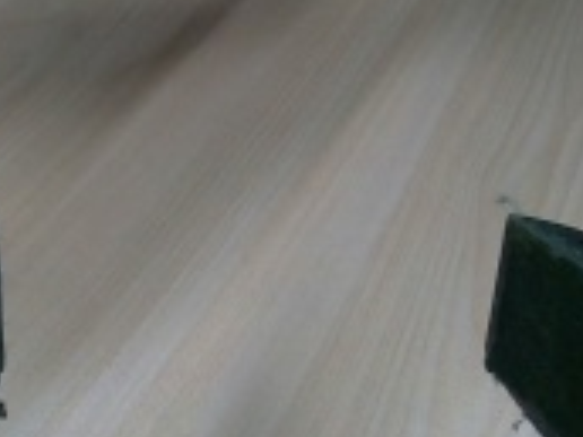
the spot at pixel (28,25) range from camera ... 24.1 cm
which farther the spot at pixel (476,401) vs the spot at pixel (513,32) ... The spot at pixel (513,32)
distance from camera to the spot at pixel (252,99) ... 24.1 cm
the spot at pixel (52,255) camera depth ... 18.6 cm
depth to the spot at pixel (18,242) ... 18.6 cm
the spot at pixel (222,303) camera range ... 18.9 cm
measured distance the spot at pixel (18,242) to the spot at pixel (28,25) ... 9.2 cm
